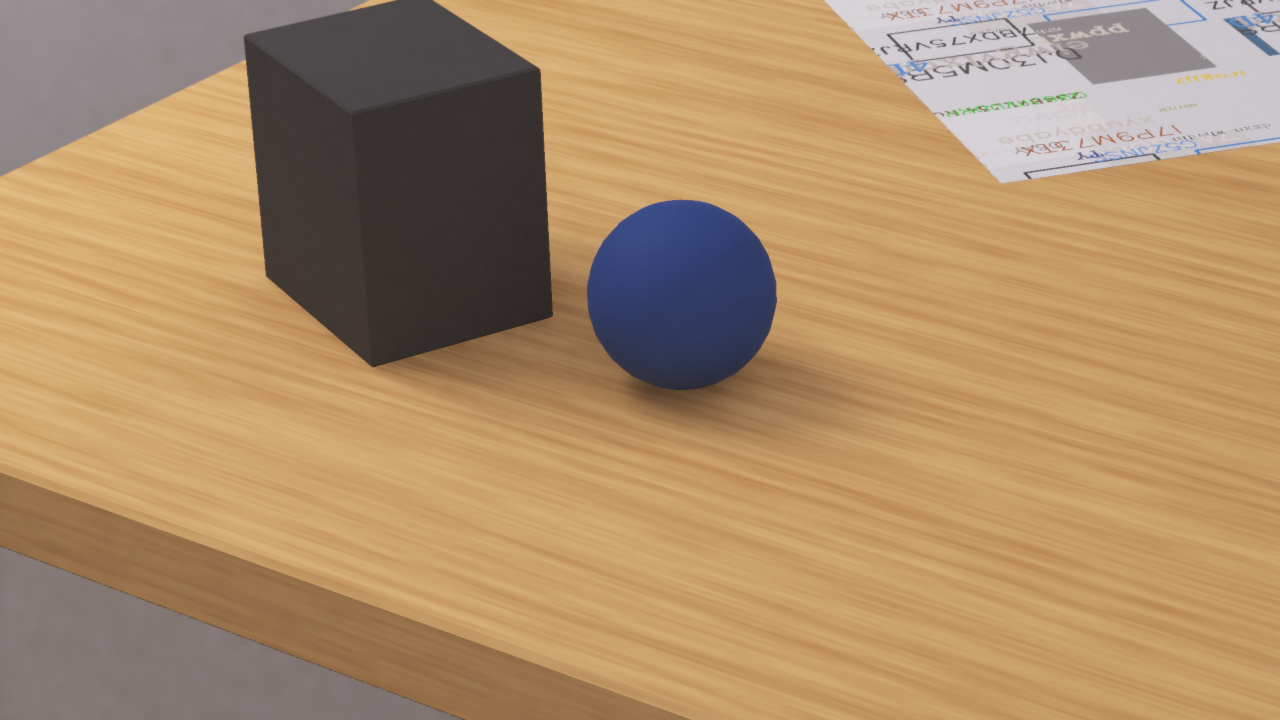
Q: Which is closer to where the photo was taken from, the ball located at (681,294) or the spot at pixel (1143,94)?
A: the ball located at (681,294)
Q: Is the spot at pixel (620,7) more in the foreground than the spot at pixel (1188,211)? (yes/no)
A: no
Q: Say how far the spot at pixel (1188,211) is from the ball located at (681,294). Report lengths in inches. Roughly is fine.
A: 9 inches
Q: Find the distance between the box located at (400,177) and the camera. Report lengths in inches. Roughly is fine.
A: 39 inches
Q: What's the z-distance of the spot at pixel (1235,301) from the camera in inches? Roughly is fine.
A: 41 inches
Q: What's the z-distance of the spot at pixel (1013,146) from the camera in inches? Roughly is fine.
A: 45 inches
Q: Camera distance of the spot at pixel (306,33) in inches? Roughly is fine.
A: 41 inches
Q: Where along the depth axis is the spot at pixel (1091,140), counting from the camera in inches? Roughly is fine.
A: 45 inches
